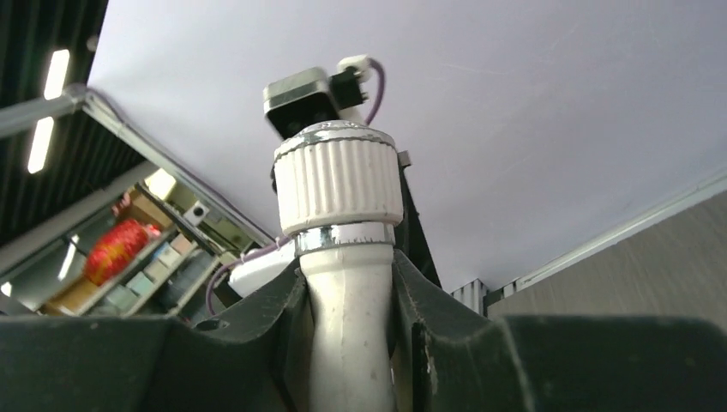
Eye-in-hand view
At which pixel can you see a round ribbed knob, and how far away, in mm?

(339, 184), 103 millimetres

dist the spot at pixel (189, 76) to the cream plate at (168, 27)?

This photo doesn't show any cream plate.

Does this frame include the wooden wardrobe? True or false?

false

